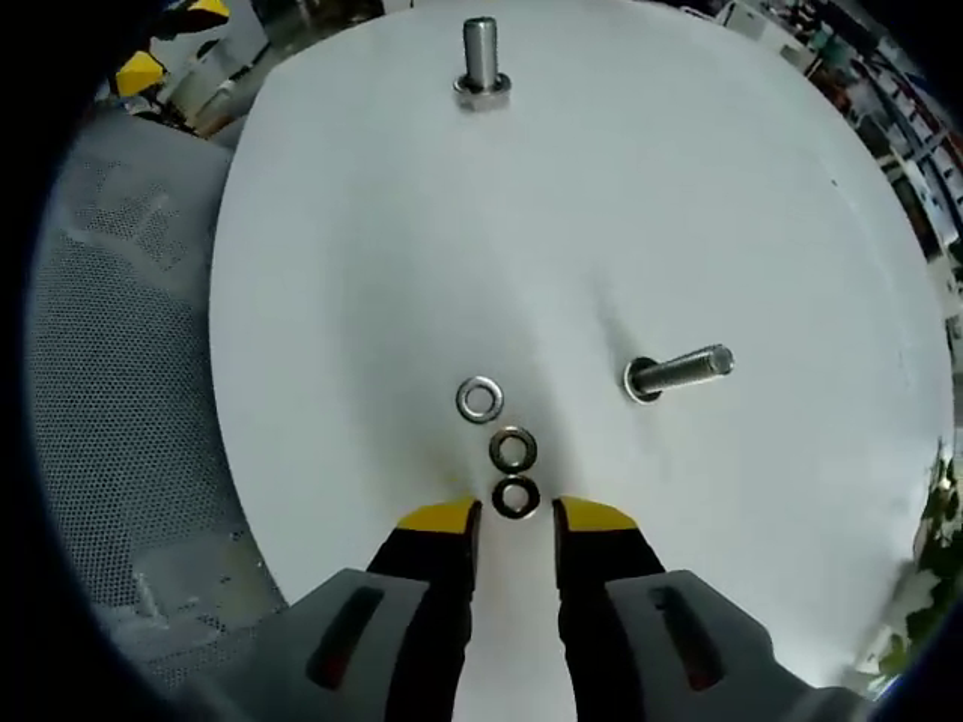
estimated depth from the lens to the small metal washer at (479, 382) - 5 inches
